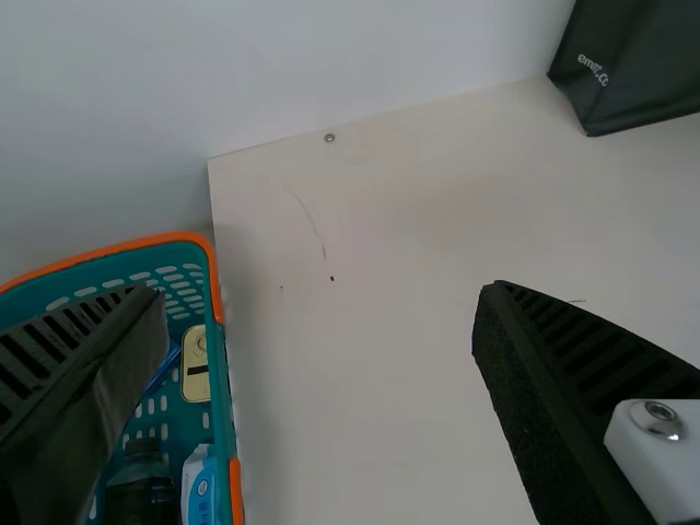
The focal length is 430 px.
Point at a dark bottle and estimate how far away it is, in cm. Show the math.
Pixel: (140, 492)
Edge pixels: (108, 480), (172, 480)
Span in pixels = 172 - 108 = 64 px
Real span ~ 6.9 cm
Depth = focal length * real span / span in pixels = 430 * 6.9 / 64 = 46.4 cm
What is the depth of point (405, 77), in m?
0.546
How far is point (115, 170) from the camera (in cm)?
55.1
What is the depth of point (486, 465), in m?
0.381
